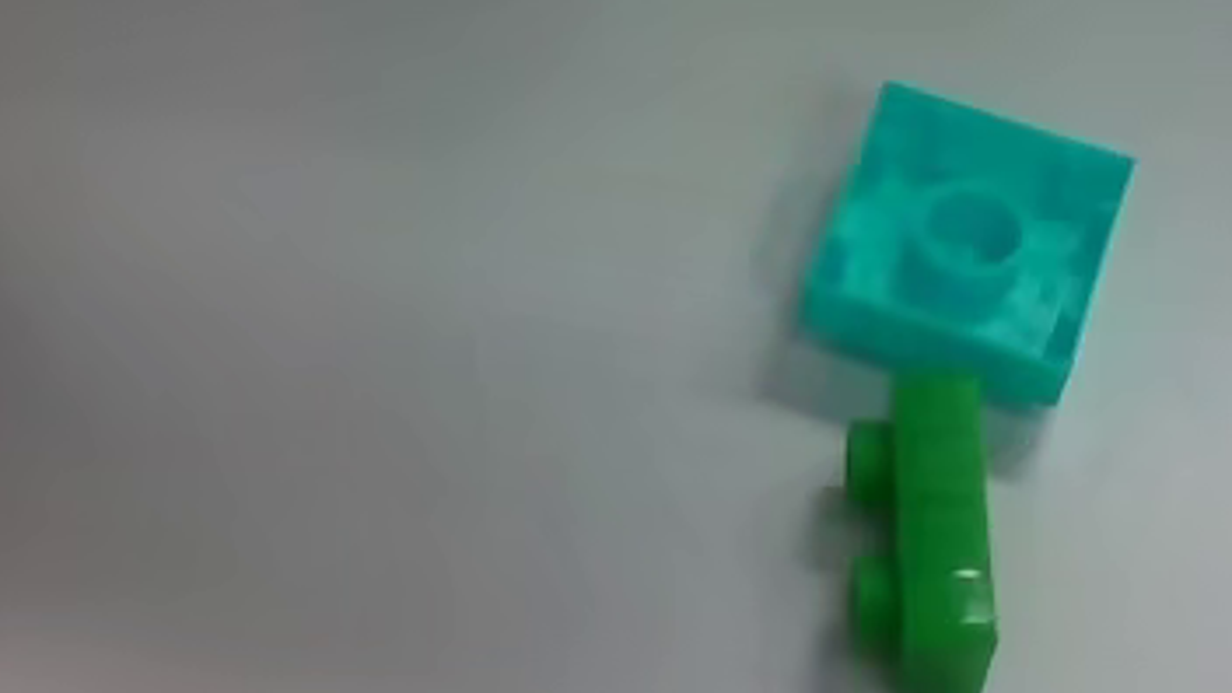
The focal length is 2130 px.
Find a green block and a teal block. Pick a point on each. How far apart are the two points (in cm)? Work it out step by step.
Green block: at (925, 596), depth ≈ 21.3 cm
Teal block: at (971, 229), depth ≈ 24.9 cm
Offset in the image plane ≈ 3.6 cm
Depth offset = 24.9 − 21.3 = 3.6 cm
Total distance = √(offset in the image plane² + depth offset²) = √(3.6² + 3.6²) = 5.1 cm
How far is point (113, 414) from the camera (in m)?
0.24
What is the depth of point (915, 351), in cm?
23.9
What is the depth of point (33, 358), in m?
0.24
